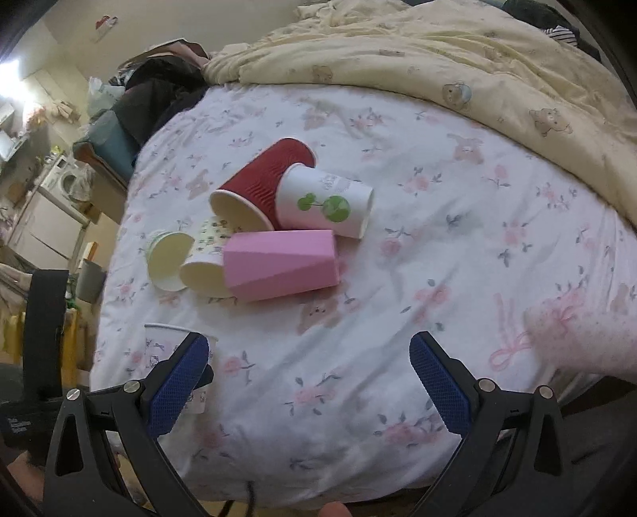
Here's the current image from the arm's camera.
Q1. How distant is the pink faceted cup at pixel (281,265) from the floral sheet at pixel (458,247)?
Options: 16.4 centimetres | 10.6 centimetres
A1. 16.4 centimetres

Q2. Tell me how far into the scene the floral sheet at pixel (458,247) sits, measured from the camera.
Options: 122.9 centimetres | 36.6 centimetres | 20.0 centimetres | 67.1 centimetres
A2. 20.0 centimetres

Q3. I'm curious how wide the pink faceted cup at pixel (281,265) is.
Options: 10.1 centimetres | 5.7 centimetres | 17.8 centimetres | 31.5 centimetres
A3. 5.7 centimetres

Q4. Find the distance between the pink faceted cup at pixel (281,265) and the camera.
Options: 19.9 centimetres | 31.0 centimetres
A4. 19.9 centimetres

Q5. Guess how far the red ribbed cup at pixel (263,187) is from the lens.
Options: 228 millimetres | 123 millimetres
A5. 228 millimetres

